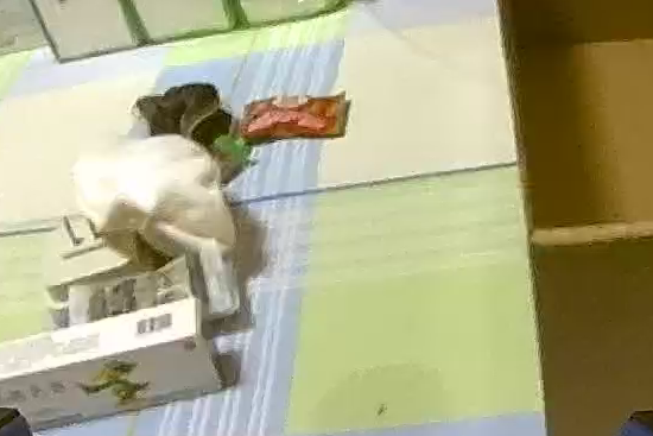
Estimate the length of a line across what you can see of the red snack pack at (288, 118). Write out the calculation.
Physical size ≈ 7.0 cm
Edge pixels: (240, 121), (346, 115)
Size in the image = √((346 − 240)² + (121 − 115)²) = 106 px
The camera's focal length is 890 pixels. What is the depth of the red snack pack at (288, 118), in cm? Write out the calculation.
Distance from the camera = focal length × physical size / size in the image = 890 × 7.0 / 106 = 58.8 cm
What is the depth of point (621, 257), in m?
0.26
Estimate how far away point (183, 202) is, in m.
0.46
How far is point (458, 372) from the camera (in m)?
0.39
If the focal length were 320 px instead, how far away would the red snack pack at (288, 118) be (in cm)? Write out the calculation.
Distance from the camera = focal length × physical size / size in the image = 320 × 7.0 / 106 = 21.1 cm
